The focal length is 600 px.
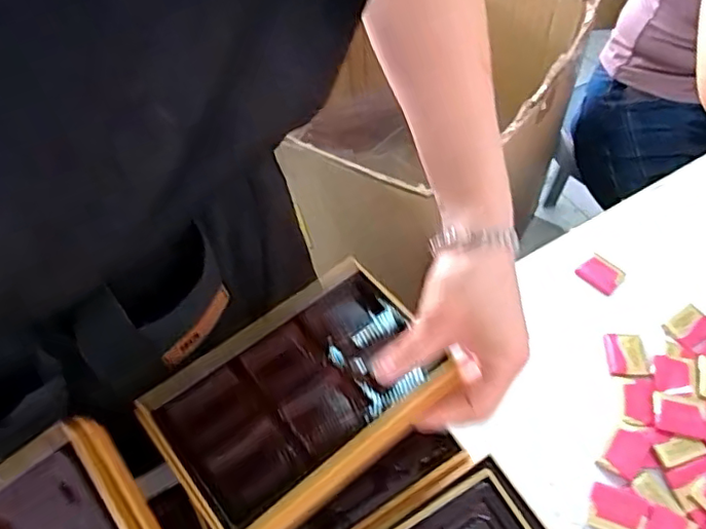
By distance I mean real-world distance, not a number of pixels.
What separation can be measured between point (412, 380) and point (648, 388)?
0.827ft

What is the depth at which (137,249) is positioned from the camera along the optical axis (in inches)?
10.45

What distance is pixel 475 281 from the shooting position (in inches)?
13.88

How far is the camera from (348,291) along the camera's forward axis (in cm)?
40.5

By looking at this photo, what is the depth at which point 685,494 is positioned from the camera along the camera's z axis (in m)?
0.443

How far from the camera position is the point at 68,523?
0.305 metres

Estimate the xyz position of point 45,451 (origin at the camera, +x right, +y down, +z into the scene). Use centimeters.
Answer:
(-15.3, 9.3, 30.8)

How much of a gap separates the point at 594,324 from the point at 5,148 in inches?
19.34

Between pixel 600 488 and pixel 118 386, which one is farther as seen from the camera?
pixel 600 488

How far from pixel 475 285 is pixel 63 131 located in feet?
0.784

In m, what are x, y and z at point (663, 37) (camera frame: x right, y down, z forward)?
(0.432, -0.316, 0.811)

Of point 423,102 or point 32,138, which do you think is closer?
point 32,138

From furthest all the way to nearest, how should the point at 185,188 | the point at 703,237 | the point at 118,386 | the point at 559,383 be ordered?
the point at 703,237, the point at 559,383, the point at 118,386, the point at 185,188

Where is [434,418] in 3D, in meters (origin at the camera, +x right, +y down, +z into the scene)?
(0.050, 0.094, 0.367)

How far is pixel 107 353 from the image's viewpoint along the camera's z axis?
0.339 m

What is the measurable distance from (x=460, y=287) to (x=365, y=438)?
10.4 centimetres

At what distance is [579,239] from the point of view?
0.596m

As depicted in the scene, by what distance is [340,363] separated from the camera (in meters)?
0.370

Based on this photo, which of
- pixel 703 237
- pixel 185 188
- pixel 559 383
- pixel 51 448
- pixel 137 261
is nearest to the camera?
pixel 185 188

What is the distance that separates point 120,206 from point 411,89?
0.207 metres

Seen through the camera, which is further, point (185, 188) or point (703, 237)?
point (703, 237)

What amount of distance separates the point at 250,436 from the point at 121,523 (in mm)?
78

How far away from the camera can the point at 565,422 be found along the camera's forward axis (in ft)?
1.597
